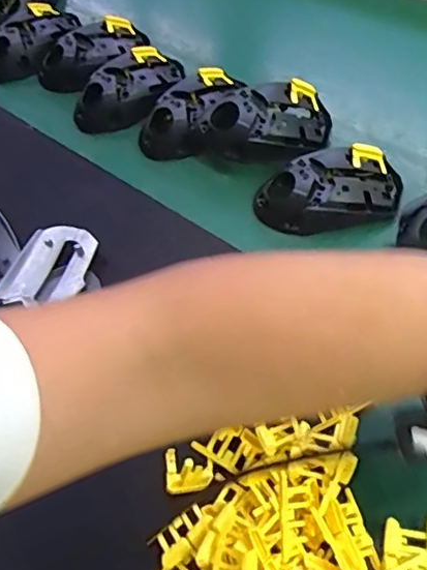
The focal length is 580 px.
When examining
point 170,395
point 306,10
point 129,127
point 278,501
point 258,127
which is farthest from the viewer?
point 306,10

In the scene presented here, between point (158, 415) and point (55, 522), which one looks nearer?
point (158, 415)

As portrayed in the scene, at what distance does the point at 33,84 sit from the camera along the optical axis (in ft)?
1.987

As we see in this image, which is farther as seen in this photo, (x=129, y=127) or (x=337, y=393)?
(x=129, y=127)

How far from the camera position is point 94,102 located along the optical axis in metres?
0.556

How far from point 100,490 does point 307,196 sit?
270mm

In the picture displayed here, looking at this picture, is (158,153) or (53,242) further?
(158,153)

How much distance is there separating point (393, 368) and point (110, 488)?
0.274m

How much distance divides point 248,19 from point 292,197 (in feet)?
2.684

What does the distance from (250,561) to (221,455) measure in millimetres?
69

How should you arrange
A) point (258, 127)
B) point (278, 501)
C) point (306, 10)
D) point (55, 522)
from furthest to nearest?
point (306, 10), point (258, 127), point (55, 522), point (278, 501)

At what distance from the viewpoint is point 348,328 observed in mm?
237

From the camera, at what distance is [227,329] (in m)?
0.231

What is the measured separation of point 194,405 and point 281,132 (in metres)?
0.307

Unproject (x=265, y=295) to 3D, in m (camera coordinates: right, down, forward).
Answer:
(0.021, 0.004, 0.233)

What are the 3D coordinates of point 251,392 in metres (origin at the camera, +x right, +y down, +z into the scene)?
(0.016, 0.045, 0.245)

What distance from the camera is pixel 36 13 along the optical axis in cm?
63.8

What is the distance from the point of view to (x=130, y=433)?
0.238 m

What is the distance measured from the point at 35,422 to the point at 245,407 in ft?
0.293

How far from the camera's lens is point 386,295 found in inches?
9.22

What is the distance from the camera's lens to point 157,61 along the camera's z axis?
0.578 m

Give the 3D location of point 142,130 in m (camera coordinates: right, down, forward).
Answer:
(-0.067, -0.145, 0.536)

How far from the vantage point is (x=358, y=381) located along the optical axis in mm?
248
